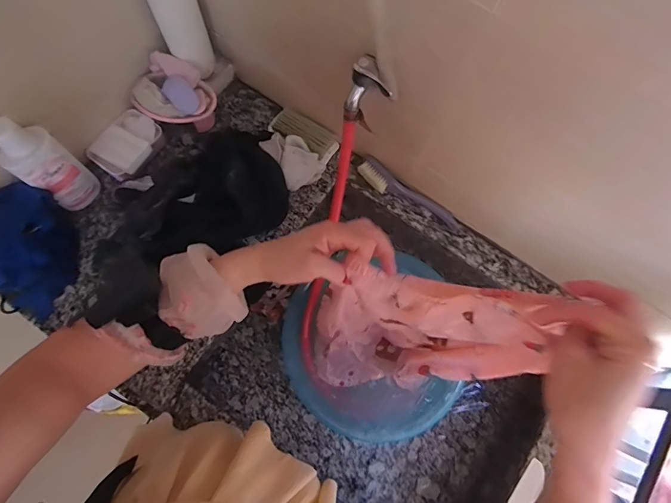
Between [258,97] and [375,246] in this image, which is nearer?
[375,246]

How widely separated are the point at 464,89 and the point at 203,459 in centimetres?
57.8

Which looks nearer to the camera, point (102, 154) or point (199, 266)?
point (199, 266)

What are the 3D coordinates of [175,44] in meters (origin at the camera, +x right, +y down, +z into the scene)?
(-0.290, -0.377, 0.714)

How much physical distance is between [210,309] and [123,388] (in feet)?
1.221

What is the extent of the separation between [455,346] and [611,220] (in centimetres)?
33.5

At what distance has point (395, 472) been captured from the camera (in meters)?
0.804

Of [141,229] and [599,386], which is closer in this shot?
[599,386]

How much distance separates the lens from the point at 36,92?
2.020ft

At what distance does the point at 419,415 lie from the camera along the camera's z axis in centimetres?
74.3

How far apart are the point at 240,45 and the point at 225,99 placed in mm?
114

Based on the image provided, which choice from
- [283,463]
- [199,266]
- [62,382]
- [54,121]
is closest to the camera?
[62,382]

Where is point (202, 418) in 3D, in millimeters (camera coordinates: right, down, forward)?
(-217, 273, 643)

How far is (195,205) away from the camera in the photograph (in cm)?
63.7

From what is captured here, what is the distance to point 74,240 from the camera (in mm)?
732

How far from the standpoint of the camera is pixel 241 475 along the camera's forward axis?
0.464 m

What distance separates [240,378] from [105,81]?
0.619m

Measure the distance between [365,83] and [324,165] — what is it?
24.2cm

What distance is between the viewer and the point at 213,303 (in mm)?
392

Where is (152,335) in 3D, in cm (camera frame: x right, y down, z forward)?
(-18.4, 8.5, 39.4)

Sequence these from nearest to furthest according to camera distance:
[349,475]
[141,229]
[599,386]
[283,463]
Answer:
[599,386] → [283,463] → [141,229] → [349,475]

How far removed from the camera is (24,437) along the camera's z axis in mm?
301

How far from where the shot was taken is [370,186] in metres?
0.777
